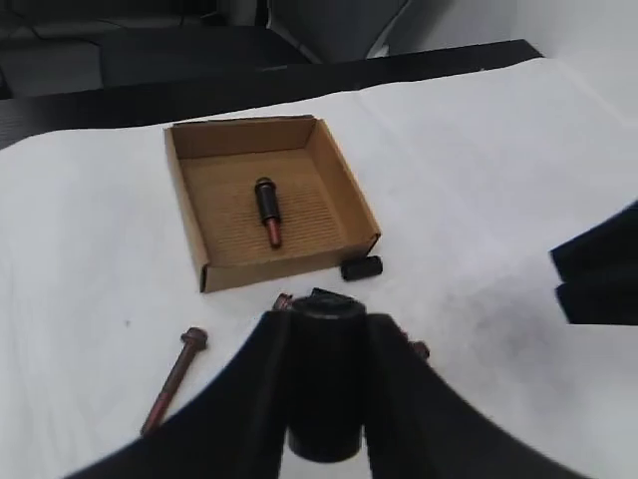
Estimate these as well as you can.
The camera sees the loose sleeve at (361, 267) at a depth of 42.8 cm.
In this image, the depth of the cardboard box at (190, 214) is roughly 38.7 cm.
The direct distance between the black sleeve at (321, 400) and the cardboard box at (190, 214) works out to 30.4 cm.
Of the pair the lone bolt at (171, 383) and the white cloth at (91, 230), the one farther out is the white cloth.
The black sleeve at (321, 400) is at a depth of 10.3 cm.
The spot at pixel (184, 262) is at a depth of 40.3 cm.
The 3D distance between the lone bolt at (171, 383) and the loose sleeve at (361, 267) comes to 17.9 cm.
